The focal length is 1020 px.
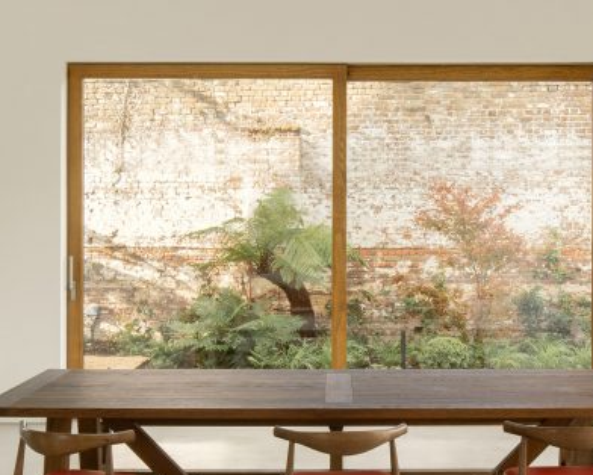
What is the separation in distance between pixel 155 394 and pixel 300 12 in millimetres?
3240

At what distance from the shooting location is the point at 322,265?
6685 millimetres

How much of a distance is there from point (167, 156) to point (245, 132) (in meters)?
0.54

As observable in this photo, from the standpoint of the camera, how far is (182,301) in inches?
265

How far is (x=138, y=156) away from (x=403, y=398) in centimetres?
334

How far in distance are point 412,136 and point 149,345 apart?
87.0 inches

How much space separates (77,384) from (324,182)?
111 inches

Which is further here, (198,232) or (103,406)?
(198,232)

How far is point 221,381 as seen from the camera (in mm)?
4348

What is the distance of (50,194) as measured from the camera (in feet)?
21.6

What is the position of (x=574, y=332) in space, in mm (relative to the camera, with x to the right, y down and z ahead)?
(1822, 617, 6698)

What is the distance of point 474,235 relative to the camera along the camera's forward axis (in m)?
6.65

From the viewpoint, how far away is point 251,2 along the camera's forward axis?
648 centimetres

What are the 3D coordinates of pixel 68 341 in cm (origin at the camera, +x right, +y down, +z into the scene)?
(-149, 68, 678)

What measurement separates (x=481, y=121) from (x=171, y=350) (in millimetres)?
2525

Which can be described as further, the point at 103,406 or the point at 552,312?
the point at 552,312

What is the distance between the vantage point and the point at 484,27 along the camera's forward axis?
6456 millimetres

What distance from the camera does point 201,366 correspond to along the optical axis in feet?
22.2

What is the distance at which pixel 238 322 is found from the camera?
6.72 metres

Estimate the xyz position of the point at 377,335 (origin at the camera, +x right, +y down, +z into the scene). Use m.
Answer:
(0.53, 0.63, 6.70)

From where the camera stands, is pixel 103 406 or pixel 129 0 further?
pixel 129 0
